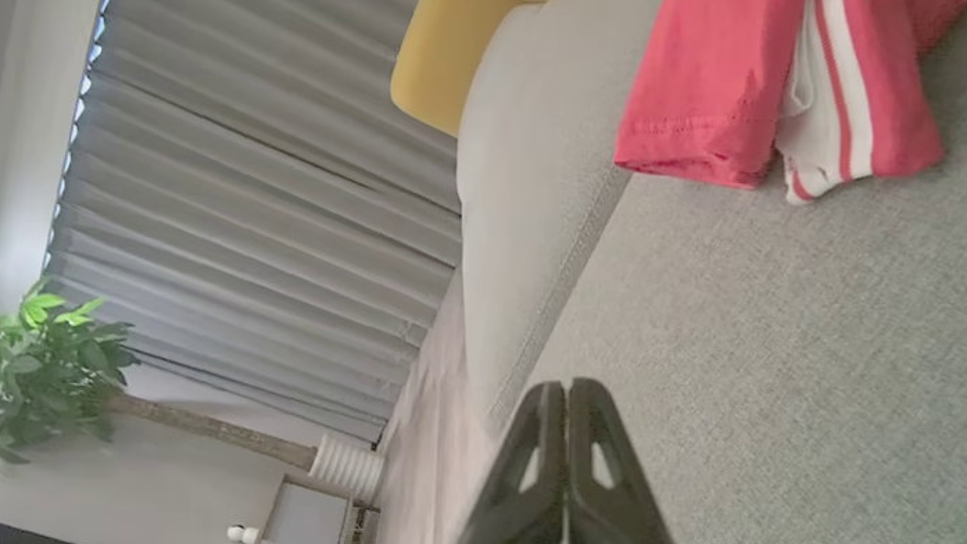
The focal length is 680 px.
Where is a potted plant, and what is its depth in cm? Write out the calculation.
Position in the image: (39, 362)
Opposite edges: (15, 463), (71, 302)
Size in pixels = √((71 - 15)² + (463 - 302)²) = 170 px
True size ≈ 79.0 cm
Depth = focal length × true size / size in pixels = 680 × 79.0 / 170 = 316.0 cm
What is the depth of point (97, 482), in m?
3.116
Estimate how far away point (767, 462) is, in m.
0.206
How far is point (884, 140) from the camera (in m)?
0.186
